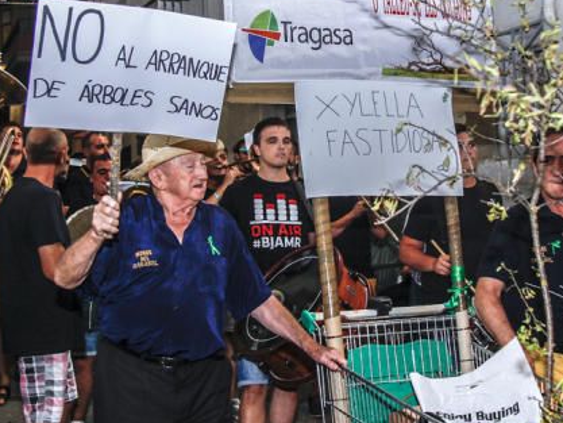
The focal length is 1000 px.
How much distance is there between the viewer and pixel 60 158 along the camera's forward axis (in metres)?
5.48

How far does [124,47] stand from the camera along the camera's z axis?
436cm

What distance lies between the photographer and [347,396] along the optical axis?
161 inches

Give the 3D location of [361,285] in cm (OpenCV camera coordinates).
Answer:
(51, 47, 639)

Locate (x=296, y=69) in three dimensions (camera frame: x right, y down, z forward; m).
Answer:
(0.11, -1.03, 7.21)

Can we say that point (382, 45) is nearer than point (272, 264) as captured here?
No

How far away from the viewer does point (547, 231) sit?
4551 mm

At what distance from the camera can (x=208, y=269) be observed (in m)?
4.17

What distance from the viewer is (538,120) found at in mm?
2961

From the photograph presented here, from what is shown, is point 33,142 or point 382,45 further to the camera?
point 382,45

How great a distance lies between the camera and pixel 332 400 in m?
4.11

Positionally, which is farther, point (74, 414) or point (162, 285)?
point (74, 414)

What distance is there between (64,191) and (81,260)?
18.0ft

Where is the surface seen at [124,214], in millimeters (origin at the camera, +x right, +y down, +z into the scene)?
(-647, 8, 4163)

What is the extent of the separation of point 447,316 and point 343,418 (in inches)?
32.2

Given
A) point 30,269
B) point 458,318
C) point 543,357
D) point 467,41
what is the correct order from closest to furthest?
point 467,41 → point 543,357 → point 458,318 → point 30,269

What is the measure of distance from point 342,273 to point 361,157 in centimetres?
143

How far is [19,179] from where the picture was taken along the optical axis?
17.9ft

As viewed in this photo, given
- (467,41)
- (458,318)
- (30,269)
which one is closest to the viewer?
(467,41)

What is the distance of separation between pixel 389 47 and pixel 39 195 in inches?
128

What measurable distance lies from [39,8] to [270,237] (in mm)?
2299

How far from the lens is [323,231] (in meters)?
4.91

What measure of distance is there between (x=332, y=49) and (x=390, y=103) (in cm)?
232
